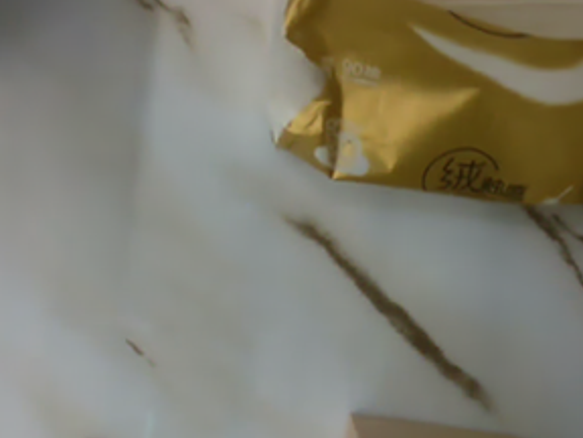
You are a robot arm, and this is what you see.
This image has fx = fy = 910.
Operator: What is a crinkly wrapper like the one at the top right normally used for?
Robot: It is used to hold and protect the product packed inside it.
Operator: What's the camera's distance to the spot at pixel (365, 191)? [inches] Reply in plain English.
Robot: Somewhere near 11.6 inches.
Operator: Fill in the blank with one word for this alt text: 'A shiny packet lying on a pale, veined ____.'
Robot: surface
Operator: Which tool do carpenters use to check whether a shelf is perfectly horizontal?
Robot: A spirit level
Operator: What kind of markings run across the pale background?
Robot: Brown, marble-like streaks
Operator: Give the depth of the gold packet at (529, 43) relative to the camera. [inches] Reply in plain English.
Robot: The depth is 9.1 inches.
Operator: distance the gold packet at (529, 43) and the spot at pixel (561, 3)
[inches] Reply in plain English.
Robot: My estimate is 0.5 inches.
